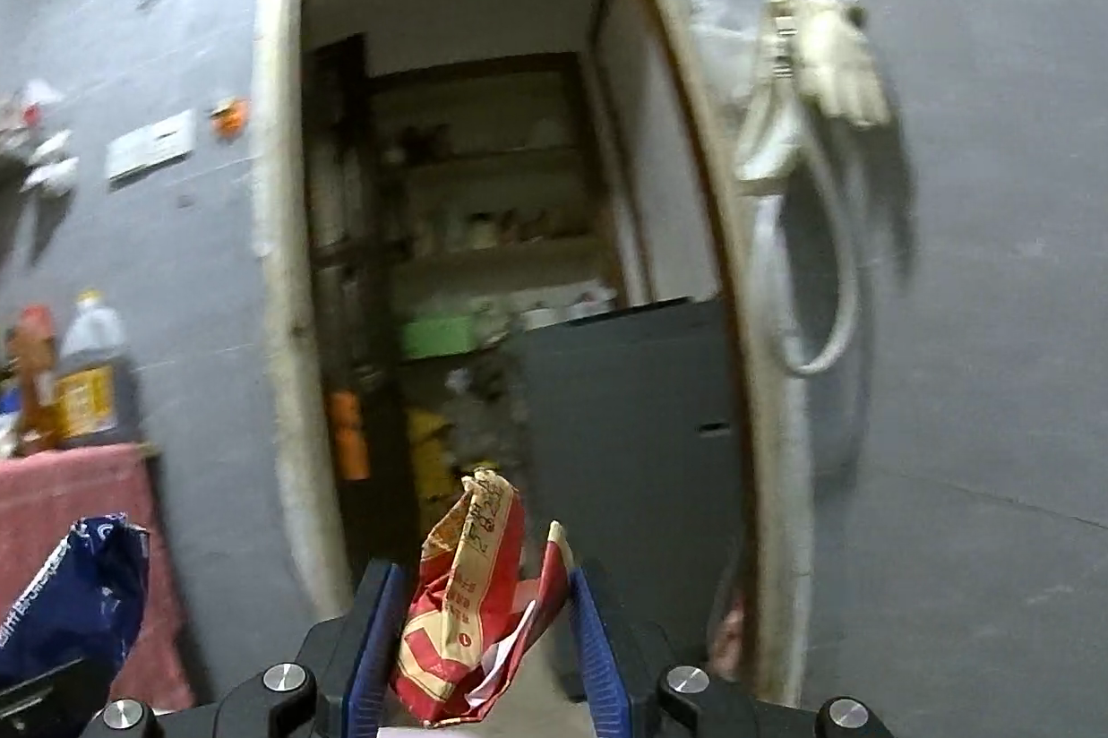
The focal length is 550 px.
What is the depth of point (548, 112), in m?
1.954
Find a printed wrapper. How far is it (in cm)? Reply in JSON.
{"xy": [465, 640], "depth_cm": 9.2}
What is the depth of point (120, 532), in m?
0.164
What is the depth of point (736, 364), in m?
0.832
